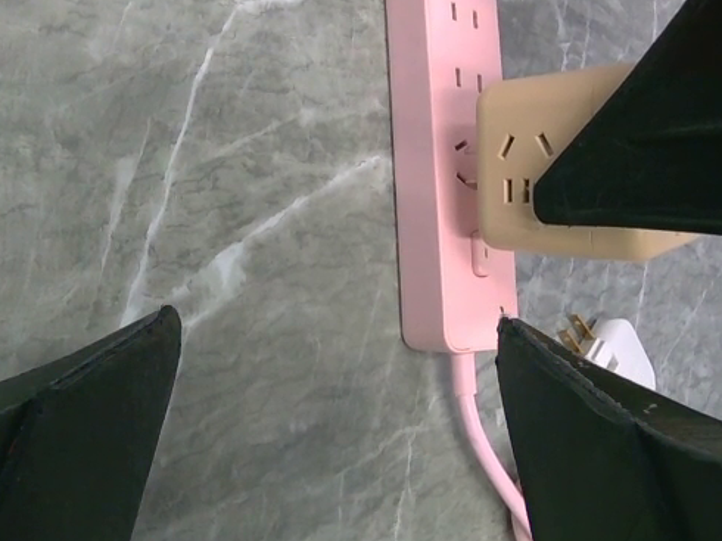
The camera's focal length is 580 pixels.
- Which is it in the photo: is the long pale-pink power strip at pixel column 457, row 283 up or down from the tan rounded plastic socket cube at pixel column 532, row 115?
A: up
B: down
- B: down
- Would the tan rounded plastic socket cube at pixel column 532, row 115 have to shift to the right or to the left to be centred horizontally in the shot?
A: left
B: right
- A: left
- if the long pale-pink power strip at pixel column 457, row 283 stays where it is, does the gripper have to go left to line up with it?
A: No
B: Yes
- A: No
